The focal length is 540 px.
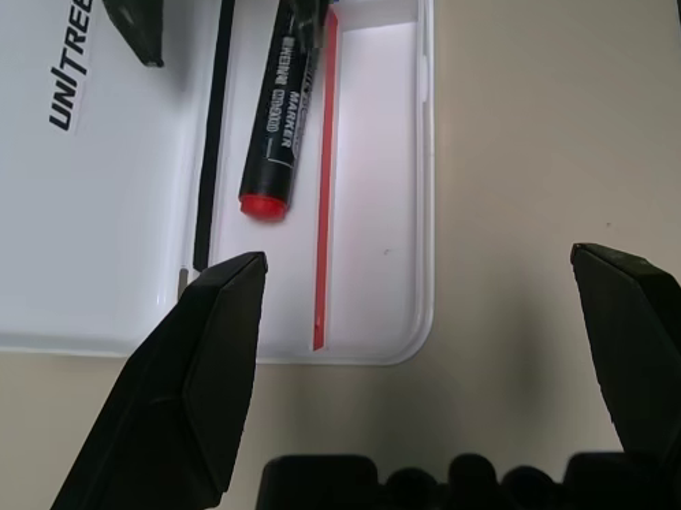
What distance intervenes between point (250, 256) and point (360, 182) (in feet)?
0.281

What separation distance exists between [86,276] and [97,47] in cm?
7.9

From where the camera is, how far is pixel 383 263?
18.7 cm

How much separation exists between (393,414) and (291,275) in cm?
5.8

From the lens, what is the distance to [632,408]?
8.9 cm

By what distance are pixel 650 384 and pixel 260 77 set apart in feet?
0.586

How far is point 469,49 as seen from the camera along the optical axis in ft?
0.661

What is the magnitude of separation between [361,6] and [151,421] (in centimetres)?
18.0

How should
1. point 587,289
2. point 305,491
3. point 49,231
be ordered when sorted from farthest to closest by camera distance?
point 49,231, point 587,289, point 305,491

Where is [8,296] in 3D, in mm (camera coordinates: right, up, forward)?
(-94, -12, 159)

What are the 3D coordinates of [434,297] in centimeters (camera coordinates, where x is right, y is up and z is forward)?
(3.1, -1.4, 18.0)

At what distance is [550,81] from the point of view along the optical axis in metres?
0.191

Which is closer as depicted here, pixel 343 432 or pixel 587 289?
pixel 587 289

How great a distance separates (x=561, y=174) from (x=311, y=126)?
92mm

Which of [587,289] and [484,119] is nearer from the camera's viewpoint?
[587,289]

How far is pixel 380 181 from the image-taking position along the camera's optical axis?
0.636ft

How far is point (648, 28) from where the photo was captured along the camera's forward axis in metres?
0.187

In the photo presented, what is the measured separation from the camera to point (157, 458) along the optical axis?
0.079 m

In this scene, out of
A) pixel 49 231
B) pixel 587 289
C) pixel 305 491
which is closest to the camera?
pixel 305 491

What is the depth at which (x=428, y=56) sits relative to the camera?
0.198 m

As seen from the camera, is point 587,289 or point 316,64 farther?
point 316,64

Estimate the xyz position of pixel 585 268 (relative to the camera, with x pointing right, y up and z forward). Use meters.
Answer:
(0.051, -0.003, 0.110)

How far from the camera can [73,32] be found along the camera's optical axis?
0.600 ft
